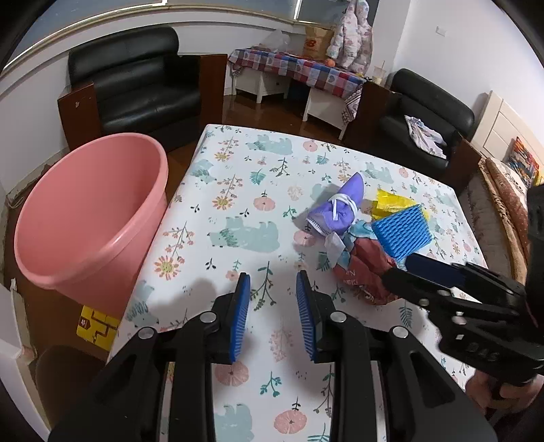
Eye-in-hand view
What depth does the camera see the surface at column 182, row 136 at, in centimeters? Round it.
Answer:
102 centimeters
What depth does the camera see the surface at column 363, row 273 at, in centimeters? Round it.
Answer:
16 centimeters
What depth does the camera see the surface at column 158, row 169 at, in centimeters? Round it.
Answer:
19 centimeters
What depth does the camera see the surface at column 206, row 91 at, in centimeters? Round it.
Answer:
93 centimeters
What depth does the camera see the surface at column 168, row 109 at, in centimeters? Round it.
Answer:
82 centimeters
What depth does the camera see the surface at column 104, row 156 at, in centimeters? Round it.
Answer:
22 centimeters
